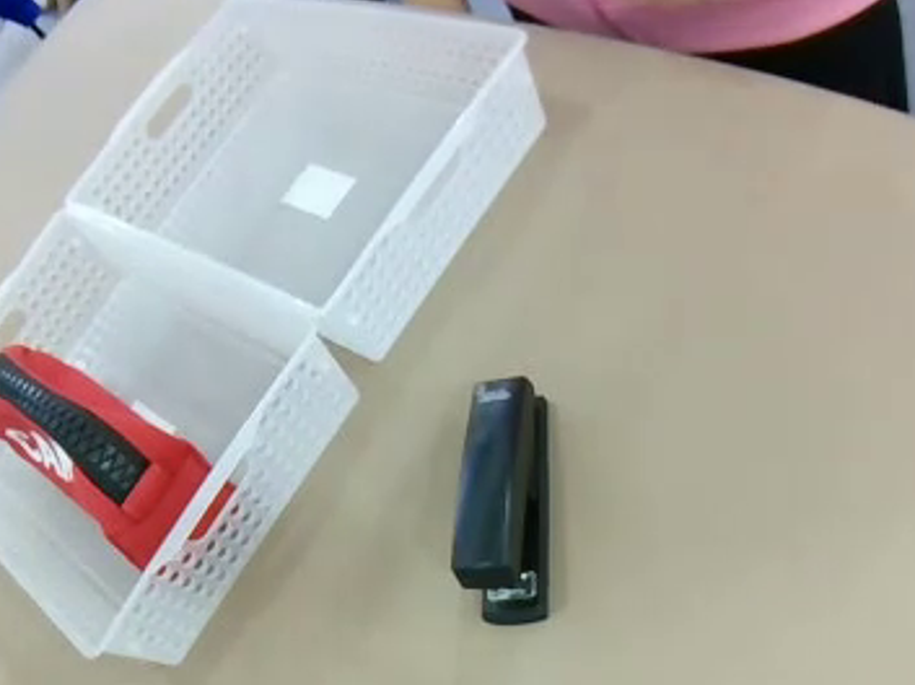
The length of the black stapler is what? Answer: Approximately 11.8 centimetres.
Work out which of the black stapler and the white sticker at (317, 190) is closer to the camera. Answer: The black stapler is the nearer one.
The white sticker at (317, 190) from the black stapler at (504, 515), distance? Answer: Close to 32.1 centimetres.
